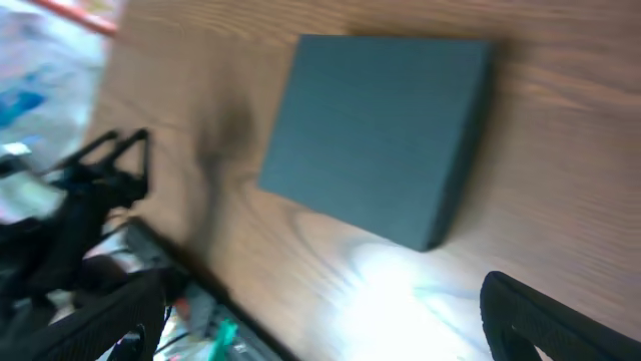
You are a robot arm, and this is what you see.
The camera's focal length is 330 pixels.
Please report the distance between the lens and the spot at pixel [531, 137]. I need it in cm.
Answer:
30.6
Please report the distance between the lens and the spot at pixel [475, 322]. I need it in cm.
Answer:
31.4
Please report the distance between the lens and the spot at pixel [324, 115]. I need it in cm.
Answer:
33.5
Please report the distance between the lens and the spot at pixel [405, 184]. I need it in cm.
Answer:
28.3
